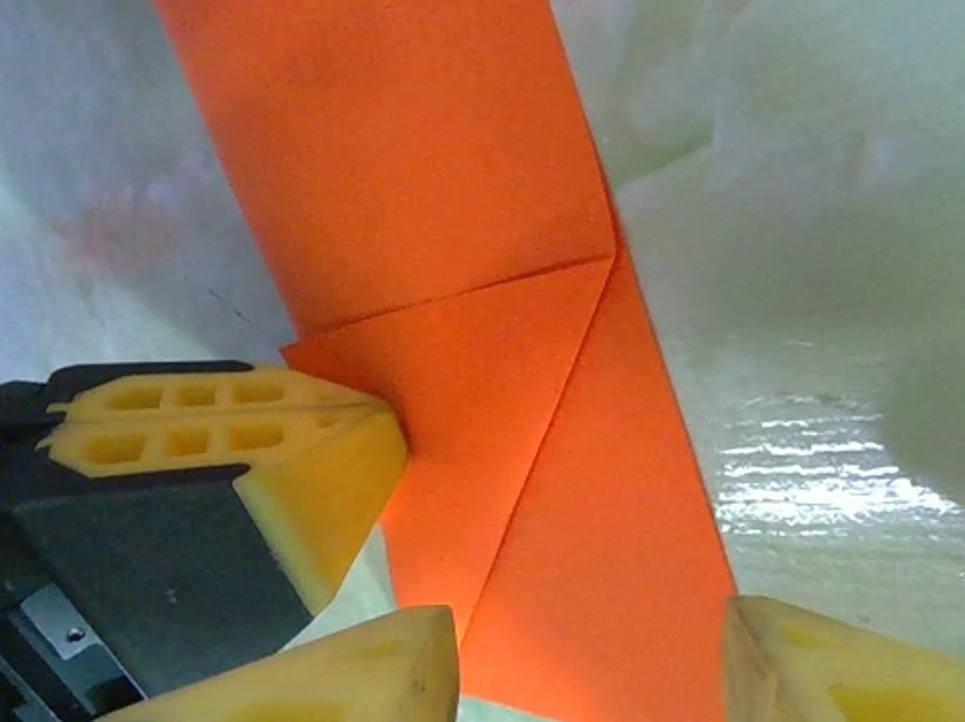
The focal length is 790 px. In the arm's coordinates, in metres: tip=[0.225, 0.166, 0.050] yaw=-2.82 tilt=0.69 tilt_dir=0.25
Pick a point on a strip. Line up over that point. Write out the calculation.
Strip: at (407, 108)
Going straight down, the gripper lands at: (749, 490)
Error right in the picture ≈ -0.067 m
Error up in the picture ≈ 0.054 m
Picture right, in the arm's axes = (cos(yaw), sin(yaw)) = (cos(-2.82), sin(-2.82)) = (-0.949, -0.316)
Picture up, in the arm's axes = (-sin(yaw), cos(yaw)) = (0.316, -0.949)
Move = error right * picture right + error up * picture up = -0.067 * (-0.949, -0.316) + 0.054 * (0.316, -0.949) = (0.081, -0.030) m
New position = tip + move = (0.225, 0.166) + (0.081, -0.030) = (0.306, 0.136) m
Distance to move = sqrt(0.081^2 + (-0.030)^2) = 0.086 m
Lined up to begin with (within 0.02 m)? 0.086 >= 0.02, so no
